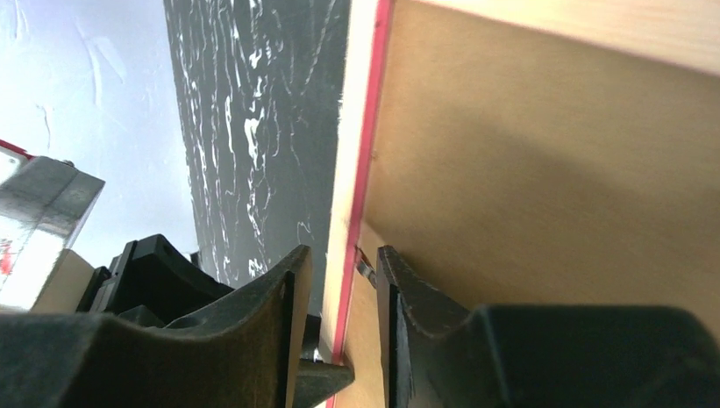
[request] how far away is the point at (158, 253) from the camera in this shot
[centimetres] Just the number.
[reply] 19
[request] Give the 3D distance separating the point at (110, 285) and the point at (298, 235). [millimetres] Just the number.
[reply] 117
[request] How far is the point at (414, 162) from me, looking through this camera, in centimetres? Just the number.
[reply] 13
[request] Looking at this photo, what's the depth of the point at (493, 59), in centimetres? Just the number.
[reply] 10
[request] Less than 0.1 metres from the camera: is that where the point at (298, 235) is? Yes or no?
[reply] No
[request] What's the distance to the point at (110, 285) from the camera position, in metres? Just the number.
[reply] 0.17
